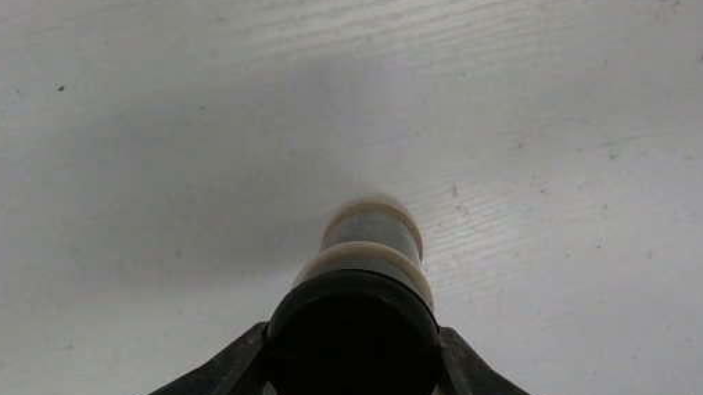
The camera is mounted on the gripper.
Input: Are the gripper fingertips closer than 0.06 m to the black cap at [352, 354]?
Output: Yes
